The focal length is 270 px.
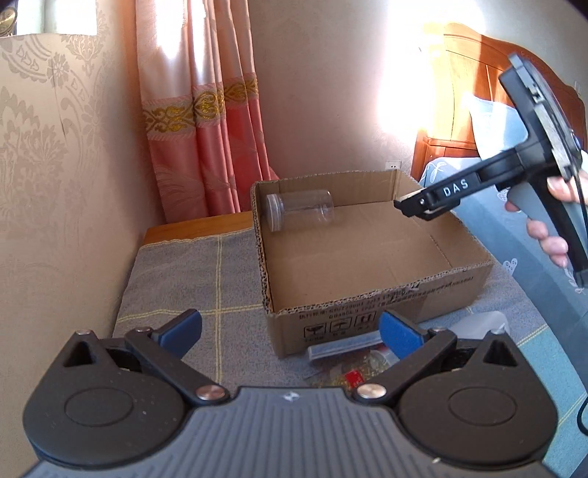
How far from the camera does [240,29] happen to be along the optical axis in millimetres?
521

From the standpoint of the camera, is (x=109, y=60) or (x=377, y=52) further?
(x=377, y=52)

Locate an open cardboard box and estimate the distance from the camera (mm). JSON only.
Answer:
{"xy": [386, 290], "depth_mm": 220}

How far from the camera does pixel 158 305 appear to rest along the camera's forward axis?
0.300 m

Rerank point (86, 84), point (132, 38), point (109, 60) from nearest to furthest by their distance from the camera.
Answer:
point (86, 84), point (109, 60), point (132, 38)

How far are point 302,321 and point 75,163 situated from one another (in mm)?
312

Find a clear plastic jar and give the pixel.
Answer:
[300, 209]

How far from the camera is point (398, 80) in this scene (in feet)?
3.064

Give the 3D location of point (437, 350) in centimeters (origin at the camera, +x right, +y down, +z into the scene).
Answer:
(4.8, 3.4, 7.6)

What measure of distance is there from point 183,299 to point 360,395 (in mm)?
296

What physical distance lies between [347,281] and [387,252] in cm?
8.0

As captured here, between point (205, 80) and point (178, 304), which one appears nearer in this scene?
point (178, 304)

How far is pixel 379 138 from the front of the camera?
1098 millimetres

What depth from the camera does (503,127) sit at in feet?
2.656

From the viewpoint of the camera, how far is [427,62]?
0.780 m

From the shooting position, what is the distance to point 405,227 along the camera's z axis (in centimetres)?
39.7

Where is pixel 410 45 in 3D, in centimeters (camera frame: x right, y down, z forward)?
(49.2, -82.7, 81.6)

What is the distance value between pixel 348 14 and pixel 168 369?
1.175 metres

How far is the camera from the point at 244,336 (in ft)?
0.913
